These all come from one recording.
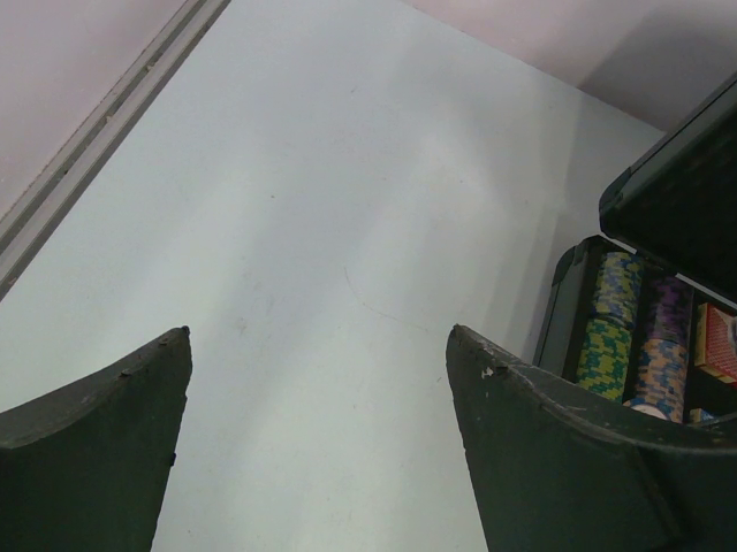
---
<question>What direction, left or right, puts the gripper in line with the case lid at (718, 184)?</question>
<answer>Right</answer>
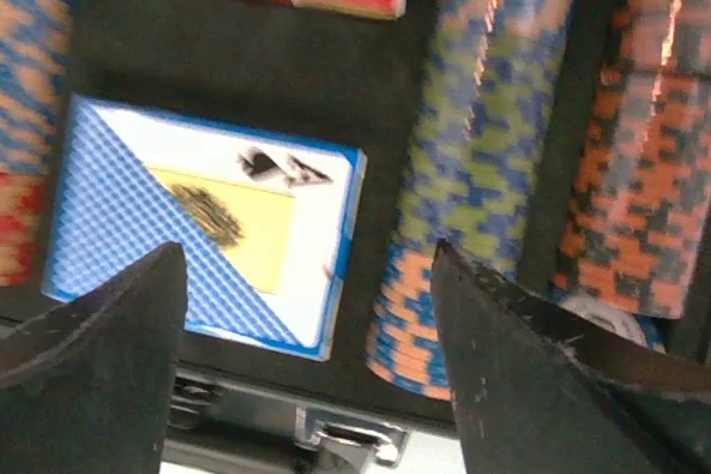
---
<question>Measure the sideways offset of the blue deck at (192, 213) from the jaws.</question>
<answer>0.036 m to the left</answer>
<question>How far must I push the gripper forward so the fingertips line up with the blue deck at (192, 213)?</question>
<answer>0.029 m</answer>
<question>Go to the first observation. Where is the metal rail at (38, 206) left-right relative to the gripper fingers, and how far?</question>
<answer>0.241 m to the left</answer>
